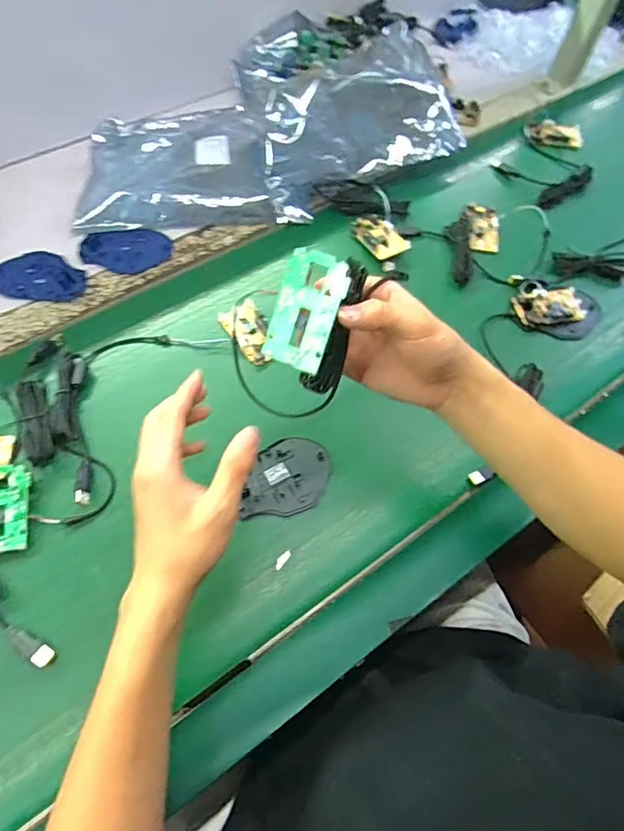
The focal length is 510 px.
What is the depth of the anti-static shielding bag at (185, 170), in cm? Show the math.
Edge pixels: (73, 220), (273, 207)
Physical size ~ 26.4 cm
Apparent size = sqrt((273 - 73)**2 + (220 - 207)**2) = 200 px
Depth = focal length * physical size / apparent size = 510 * 26.4 / 200 = 67.3 cm
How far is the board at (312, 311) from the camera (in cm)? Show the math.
Edge pixels: (325, 252), (283, 364)
Physical size ~ 8.3 cm
Apparent size = sqrt((325 - 283)**2 + (364 - 252)**2) = 120 px
Depth = focal length * physical size / apparent size = 510 * 8.3 / 120 = 35.3 cm
